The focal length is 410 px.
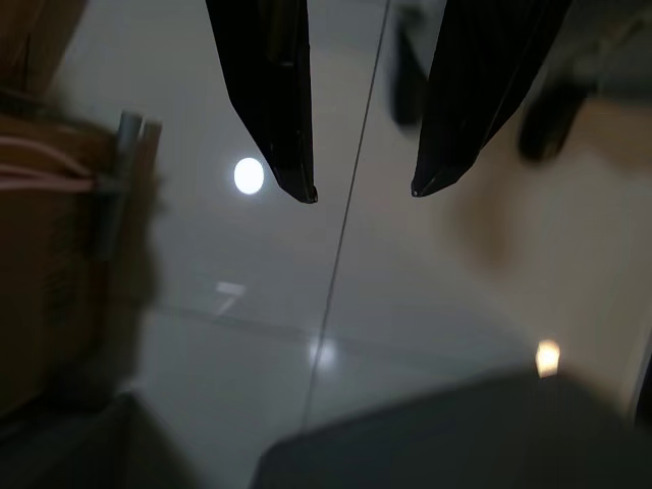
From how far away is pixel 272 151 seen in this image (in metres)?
0.08

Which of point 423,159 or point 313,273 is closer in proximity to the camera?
point 423,159

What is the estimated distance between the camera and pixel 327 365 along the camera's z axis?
71.4cm

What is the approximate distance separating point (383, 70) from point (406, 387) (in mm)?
550

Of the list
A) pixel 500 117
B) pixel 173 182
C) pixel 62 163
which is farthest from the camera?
pixel 173 182

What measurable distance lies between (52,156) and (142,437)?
0.59 m

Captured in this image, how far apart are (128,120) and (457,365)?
692mm

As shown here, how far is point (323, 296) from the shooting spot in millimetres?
692

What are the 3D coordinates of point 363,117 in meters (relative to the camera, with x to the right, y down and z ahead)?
(0.060, -0.218, 0.653)

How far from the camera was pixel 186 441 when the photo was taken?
2.561 feet

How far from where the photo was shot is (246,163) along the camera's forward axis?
65.3 centimetres

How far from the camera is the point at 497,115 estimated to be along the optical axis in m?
0.08

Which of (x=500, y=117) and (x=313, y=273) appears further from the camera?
(x=313, y=273)

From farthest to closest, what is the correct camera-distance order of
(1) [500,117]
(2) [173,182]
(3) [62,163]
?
(2) [173,182] > (3) [62,163] > (1) [500,117]

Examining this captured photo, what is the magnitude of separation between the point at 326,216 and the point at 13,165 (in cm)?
41.5

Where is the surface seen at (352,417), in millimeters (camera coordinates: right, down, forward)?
(50, 307, 746)

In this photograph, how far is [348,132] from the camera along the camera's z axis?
0.66m

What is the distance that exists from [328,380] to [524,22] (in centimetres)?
71.0

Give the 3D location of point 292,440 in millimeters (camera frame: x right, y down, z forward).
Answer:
(-62, 356, 755)

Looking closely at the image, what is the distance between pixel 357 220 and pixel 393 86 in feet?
0.73

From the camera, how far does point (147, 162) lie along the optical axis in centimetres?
65.2

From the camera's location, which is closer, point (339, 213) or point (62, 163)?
point (62, 163)

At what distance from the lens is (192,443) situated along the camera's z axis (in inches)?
30.71
